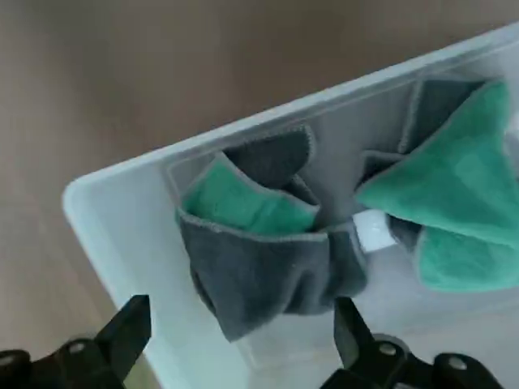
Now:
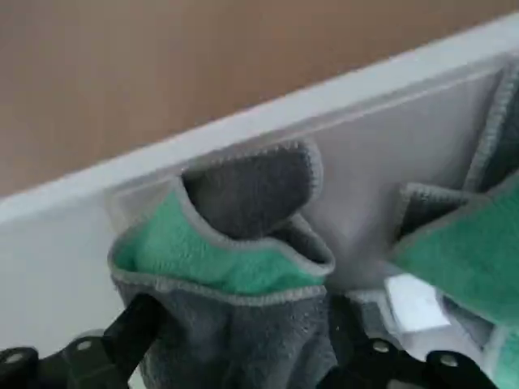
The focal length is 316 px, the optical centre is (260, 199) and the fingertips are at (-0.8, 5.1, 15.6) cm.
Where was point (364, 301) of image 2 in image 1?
[340, 232]
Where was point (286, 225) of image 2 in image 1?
[291, 182]
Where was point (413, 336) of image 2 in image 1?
[371, 256]
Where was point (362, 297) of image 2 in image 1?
[339, 228]
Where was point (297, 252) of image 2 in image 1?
[298, 198]
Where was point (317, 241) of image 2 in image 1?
[309, 192]
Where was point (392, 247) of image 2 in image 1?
[356, 191]
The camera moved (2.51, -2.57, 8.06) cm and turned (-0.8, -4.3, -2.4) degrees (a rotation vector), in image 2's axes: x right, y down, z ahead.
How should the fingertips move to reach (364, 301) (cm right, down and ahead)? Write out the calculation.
In image 1: (340, 232)
Lens distortion: small
Without the rotation = (340, 232) rotated by (0.8, 4.3, 2.4) degrees = (364, 232)
Disparity in y = 232 − 301 = -69 px
Pixels from centre = 232 − 199 = 33 px
Depth = (focal length × move down − pixels from centre × move ahead) / disparity = (316 × (-2.57) − 33 × 8.06) / (-69) = (-812.12 − 265.98) / (-69) = -1078.1 / (-69) = 15.6 cm
Right of the camera = (x − centre x) × depth / focal length = (364 − 260) × 15.6 / 316 = 5.1 cm
Down from the camera = (y − centre y) × depth / focal length = (301 − 199) × 15.6 / 316 = 5.0 cm
Offset = (right, down, depth) − fingertips = (5.1, 5.0, 15.6) − (-0.8, 5.1, 15.6) = (5.9, -0.1, 0.0) cm
Between the fingers? no
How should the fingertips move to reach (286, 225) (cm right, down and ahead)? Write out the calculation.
In image 1: (291, 182)
Lens distortion: small
Without the rotation = (291, 182) rotated by (0.8, 4.3, 2.4) degrees = (316, 179)
Disparity in y = 179 − 225 = -46 px
Pixels from centre = 179 − 199 = -20 px
Depth = (focal length × move down − pixels from centre × move ahead) / disparity = (316 × (-2.57) − (-20) × 8.06) / (-46) = (-812.12 − (-161.2)) / (-46) = -650.92 / (-46) = 14.2 cm
Right of the camera = (x − centre x) × depth / focal length = (286 − 260) × 14.2 / 316 = 1.2 cm
Down from the camera = (y − centre y) × depth / focal length = (225 − 199) × 14.2 / 316 = 1.2 cm
Offset = (right, down, depth) − fingertips = (1.2, 1.2, 14.2) − (-0.8, 5.1, 15.6) = (2.0, -3.9, -1.4) cm
Between the fingers? no
